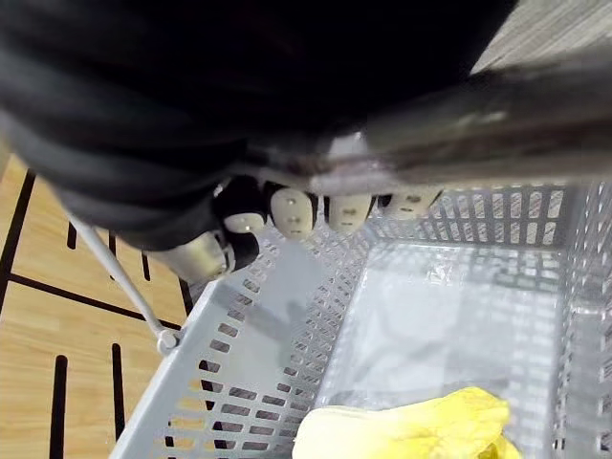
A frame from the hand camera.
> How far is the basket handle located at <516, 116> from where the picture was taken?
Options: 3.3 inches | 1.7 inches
1.7 inches
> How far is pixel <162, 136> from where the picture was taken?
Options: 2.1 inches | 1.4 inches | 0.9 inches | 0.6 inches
2.1 inches
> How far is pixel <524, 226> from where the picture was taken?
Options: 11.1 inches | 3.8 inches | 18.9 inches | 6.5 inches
11.1 inches
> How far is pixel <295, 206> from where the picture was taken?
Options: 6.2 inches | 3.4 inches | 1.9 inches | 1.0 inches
3.4 inches
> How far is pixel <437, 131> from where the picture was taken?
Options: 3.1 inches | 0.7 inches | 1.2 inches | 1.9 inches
1.9 inches
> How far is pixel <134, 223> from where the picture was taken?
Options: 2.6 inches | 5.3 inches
2.6 inches
